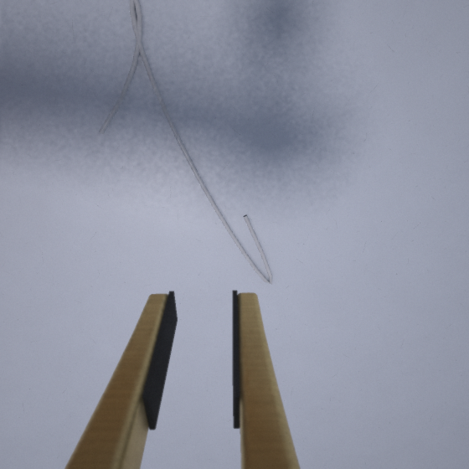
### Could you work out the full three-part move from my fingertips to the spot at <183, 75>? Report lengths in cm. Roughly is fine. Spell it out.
Left by three centimetres / up by six centimetres / forward by twenty-five centimetres

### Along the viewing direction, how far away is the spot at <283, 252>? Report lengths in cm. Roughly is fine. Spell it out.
Thirty-seven centimetres

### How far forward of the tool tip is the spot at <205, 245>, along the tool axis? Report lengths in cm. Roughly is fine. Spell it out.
Twenty-three centimetres

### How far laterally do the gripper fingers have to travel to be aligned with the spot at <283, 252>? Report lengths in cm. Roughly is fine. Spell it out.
Right by seven centimetres

